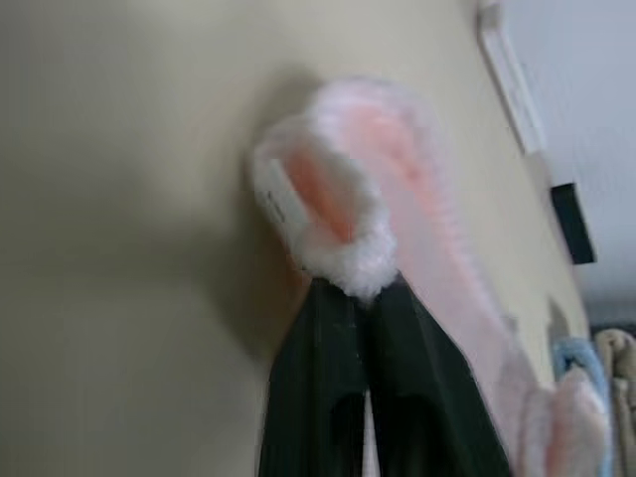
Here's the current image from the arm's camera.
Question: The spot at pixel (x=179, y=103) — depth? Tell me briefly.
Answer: The distance from the camera to the spot at pixel (x=179, y=103) is 9.5cm.

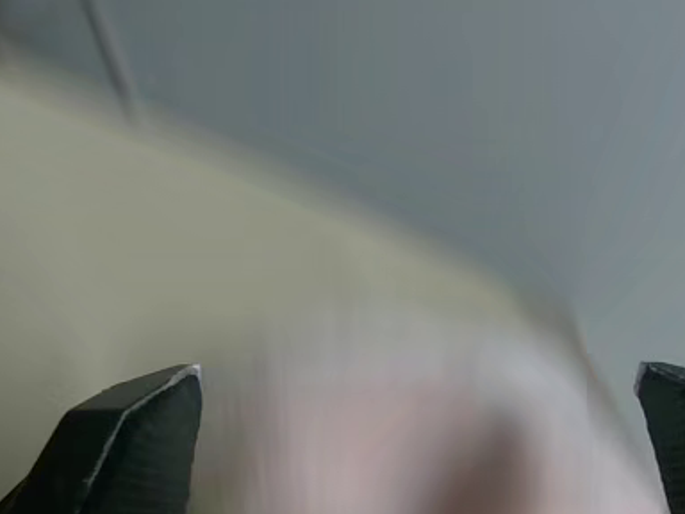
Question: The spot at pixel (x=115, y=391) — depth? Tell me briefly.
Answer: The distance from the camera to the spot at pixel (x=115, y=391) is 9.1cm.

